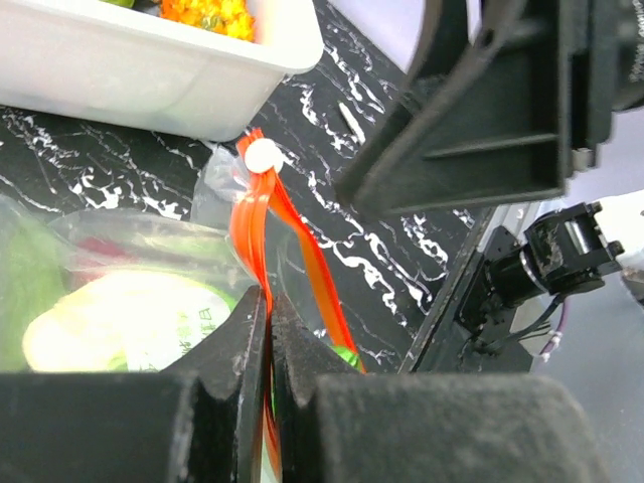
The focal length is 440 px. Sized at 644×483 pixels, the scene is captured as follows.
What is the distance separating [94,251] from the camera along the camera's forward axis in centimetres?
34.4

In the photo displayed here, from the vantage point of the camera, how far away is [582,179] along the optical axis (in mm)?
753

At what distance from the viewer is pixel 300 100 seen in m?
0.564

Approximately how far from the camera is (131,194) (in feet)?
1.262

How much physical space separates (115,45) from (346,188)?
0.218 m

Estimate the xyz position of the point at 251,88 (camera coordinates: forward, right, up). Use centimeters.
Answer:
(38.3, -6.3, 13.6)

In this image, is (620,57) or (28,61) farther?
(28,61)

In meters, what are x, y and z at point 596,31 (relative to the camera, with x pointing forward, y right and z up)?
(0.166, 0.097, 0.075)

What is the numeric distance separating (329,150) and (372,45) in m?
0.274

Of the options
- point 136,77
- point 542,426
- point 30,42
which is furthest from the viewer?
point 136,77

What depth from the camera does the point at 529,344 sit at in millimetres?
573

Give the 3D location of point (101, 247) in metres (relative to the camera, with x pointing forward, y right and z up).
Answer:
(0.348, -0.186, -0.005)

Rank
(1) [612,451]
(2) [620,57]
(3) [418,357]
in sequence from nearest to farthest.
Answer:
(2) [620,57], (3) [418,357], (1) [612,451]

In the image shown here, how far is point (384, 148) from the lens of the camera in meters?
0.215

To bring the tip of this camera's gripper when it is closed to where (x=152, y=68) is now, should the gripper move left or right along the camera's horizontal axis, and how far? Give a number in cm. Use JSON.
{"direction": "left", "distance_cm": 11.6}

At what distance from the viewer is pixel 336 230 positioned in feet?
1.621

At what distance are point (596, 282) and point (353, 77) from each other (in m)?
0.405

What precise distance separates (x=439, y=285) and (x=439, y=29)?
37.2 centimetres

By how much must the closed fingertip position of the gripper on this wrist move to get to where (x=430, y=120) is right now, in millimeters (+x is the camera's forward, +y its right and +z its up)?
(27, 60, 67)

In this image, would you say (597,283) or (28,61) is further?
(597,283)

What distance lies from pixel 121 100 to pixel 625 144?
704 millimetres

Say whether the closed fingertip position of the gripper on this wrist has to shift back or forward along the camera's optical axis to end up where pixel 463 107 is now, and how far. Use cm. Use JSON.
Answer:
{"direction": "forward", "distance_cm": 2.9}

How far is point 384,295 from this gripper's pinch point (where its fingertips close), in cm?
35.3

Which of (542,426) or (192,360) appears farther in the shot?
(192,360)

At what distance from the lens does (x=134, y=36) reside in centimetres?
29.8

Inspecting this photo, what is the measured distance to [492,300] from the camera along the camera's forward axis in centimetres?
55.9

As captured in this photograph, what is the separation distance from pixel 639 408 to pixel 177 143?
0.692m
